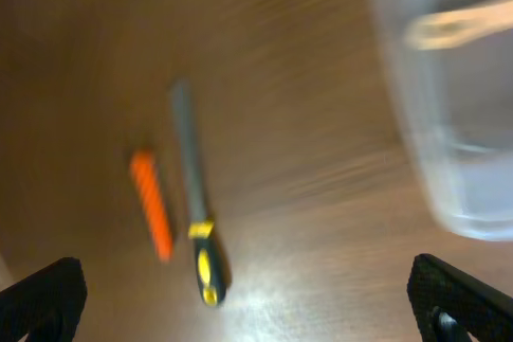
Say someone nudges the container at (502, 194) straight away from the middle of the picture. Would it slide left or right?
right
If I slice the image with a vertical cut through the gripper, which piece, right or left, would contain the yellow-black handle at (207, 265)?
left
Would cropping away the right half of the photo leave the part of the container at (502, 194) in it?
no
